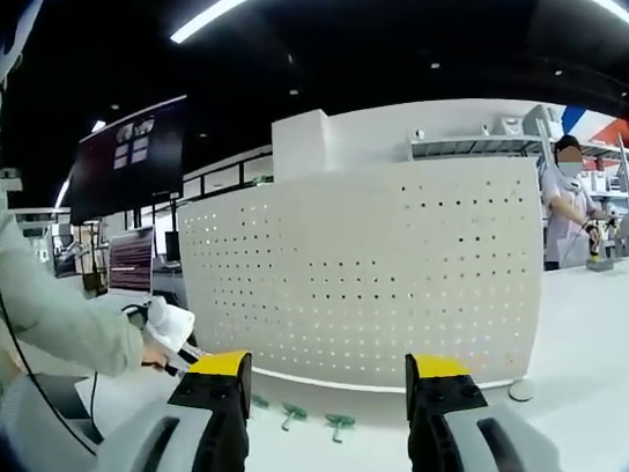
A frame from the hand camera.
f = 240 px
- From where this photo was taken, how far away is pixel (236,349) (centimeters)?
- 47.4 cm, roughly.
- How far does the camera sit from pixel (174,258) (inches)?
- 102.3 in from the camera.
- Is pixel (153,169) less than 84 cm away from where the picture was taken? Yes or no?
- yes
